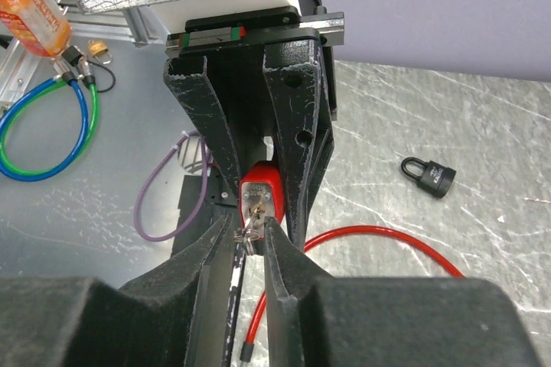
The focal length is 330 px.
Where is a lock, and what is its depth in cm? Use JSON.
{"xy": [97, 47], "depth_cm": 71.2}
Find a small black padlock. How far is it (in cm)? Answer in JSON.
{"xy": [435, 179], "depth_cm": 57.9}
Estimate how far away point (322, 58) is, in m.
0.140
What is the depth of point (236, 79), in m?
0.156
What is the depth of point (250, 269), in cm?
54.4
